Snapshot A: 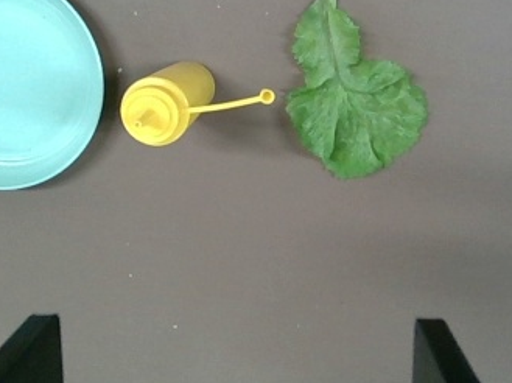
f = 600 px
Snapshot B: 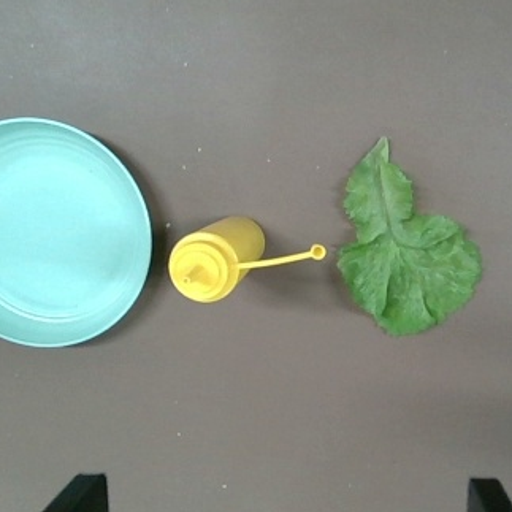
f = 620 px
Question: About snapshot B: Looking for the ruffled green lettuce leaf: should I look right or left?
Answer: Right.

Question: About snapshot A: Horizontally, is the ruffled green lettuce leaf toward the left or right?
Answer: Right.

